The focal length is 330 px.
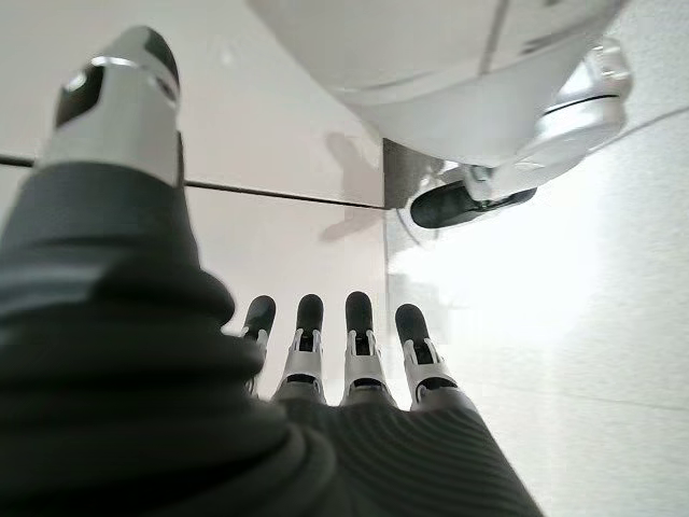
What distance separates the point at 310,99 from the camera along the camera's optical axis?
0.931 ft

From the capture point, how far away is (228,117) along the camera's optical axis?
0.19 meters

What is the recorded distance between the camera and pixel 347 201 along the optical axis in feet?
1.19

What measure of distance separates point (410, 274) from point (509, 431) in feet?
0.98

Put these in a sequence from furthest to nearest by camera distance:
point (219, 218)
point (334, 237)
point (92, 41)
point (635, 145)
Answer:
point (635, 145)
point (334, 237)
point (219, 218)
point (92, 41)

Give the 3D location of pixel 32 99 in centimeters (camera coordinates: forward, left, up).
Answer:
(10.8, 9.2, 4.4)

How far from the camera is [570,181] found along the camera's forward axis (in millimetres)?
501

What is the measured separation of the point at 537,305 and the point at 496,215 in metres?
0.15

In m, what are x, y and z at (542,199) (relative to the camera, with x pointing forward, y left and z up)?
(0.514, -0.328, 0.059)

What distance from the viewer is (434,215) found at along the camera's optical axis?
53.1 cm

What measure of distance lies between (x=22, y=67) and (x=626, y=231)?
642 mm

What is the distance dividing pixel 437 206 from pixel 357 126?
8.12 inches

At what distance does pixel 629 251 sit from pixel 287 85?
52.8 centimetres

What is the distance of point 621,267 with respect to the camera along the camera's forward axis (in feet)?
1.61

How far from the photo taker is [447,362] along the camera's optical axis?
1.941ft

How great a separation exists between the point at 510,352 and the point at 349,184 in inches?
16.19

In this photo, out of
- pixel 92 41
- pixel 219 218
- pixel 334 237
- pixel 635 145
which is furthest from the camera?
pixel 635 145

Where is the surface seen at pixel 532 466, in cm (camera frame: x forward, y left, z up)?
(56.3, -34.0, -37.1)

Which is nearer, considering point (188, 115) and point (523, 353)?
point (188, 115)

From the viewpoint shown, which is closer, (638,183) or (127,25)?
(127,25)

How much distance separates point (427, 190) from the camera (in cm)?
54.2

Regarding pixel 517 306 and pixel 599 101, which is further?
pixel 517 306

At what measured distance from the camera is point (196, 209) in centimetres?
16.7
